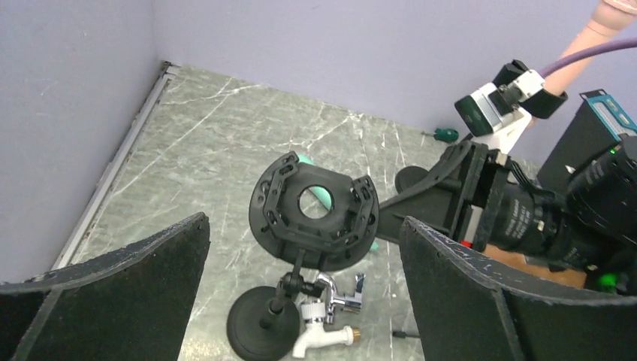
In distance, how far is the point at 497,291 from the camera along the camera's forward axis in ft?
0.224

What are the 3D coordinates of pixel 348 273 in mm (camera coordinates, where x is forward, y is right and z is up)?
(582, 56, -163)

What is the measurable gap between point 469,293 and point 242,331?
0.463 metres

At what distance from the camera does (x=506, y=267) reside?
3.44 inches

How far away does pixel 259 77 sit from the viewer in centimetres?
77.2

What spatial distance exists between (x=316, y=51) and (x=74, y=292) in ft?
2.324

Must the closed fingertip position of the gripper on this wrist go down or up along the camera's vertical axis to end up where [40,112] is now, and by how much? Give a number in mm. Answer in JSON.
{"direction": "up", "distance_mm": 105}

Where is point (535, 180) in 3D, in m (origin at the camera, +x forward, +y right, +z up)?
(0.871, 0.590, 0.007)

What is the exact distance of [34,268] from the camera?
45.4cm

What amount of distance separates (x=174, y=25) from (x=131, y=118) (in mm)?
219

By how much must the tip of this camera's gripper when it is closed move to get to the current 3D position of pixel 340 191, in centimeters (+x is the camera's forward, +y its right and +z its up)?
(13.5, 2.6, 1.0)

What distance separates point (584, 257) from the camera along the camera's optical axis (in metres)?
0.260

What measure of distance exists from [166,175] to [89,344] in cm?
56.6

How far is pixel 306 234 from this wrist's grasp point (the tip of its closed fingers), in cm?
11.0

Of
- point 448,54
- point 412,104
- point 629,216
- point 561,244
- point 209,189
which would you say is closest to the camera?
point 629,216

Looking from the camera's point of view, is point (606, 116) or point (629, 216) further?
point (606, 116)

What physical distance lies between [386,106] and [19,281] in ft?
2.478

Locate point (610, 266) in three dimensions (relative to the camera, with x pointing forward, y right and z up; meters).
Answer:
(0.258, 0.236, -0.068)

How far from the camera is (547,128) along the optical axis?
2.690ft

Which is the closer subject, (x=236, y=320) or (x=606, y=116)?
(x=236, y=320)

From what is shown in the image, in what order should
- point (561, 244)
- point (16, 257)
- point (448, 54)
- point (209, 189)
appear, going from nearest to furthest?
1. point (561, 244)
2. point (16, 257)
3. point (209, 189)
4. point (448, 54)

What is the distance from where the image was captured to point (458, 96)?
0.764m

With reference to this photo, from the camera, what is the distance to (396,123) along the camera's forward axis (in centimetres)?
84.0

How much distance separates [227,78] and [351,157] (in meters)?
0.346

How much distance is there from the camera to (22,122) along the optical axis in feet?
1.233

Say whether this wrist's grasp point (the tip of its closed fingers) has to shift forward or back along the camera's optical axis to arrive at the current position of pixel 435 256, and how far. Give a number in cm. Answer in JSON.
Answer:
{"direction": "back", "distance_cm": 4.6}

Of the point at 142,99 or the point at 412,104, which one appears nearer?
the point at 142,99
